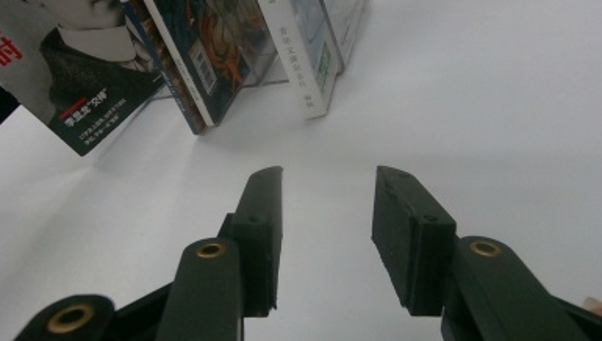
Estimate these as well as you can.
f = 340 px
Let me know how far beyond the surface at (285, 257) the surface at (16, 180) sits along the viewing direction. Something like 18.3cm.
From where the camera is, is the surface at (446, 197) the more distant one compared to the surface at (180, 10)? no
If I'm looking through this camera, how far away is the surface at (127, 316)? It's about 6.0cm away.
